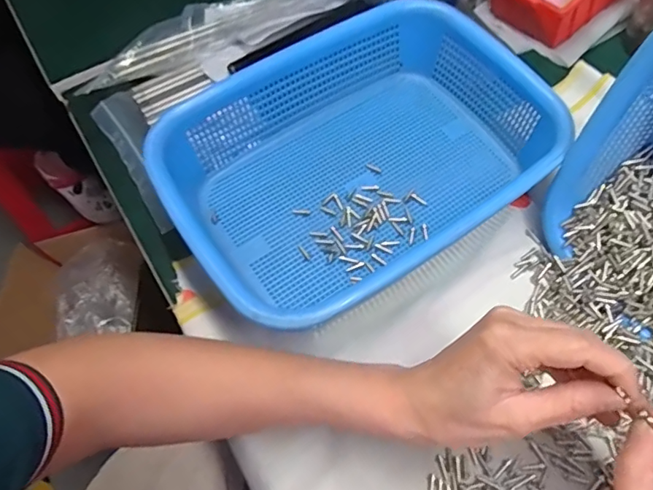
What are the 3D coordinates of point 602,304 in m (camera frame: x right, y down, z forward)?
(0.196, 0.043, 0.352)

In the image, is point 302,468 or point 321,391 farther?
point 302,468

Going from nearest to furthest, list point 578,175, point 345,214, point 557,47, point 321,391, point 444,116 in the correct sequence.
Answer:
point 321,391 < point 578,175 < point 345,214 < point 444,116 < point 557,47

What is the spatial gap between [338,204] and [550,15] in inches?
11.59

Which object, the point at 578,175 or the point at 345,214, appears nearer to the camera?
the point at 578,175

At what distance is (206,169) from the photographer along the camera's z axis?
1.426 feet

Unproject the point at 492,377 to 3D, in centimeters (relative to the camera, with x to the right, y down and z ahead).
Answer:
(7.9, 6.3, 24.0)

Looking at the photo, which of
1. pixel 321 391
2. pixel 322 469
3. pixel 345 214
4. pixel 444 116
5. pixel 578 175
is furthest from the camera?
pixel 444 116

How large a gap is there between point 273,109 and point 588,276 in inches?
11.14

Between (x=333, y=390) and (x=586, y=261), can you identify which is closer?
(x=333, y=390)

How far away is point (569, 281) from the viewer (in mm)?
365

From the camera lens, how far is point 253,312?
0.31 metres

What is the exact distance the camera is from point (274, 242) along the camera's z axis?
0.41m

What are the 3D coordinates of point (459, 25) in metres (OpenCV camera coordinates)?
(0.113, -0.186, 0.426)

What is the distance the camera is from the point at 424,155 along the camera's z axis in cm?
44.4

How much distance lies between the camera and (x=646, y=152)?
1.184 ft

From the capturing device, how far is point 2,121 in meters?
0.93

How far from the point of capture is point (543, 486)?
0.998 feet

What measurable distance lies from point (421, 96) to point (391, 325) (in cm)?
23.0

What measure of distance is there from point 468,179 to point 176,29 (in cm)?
34.2

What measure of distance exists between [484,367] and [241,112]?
0.28m

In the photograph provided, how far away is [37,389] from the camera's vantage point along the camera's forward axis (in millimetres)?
279

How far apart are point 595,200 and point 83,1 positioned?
1.06 metres
